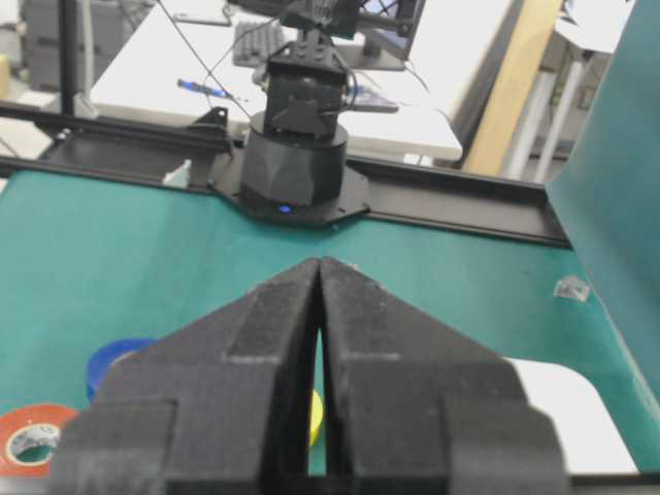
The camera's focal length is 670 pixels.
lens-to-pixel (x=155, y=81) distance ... 119.0 cm.
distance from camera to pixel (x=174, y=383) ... 8.3 cm.
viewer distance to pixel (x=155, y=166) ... 85.1 cm.
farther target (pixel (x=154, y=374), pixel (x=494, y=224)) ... Pixel (x=494, y=224).
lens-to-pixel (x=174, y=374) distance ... 8.5 cm.
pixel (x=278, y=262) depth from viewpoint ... 70.4 cm.
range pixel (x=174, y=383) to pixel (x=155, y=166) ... 80.5 cm.
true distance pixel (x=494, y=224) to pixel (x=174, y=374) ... 80.9 cm.
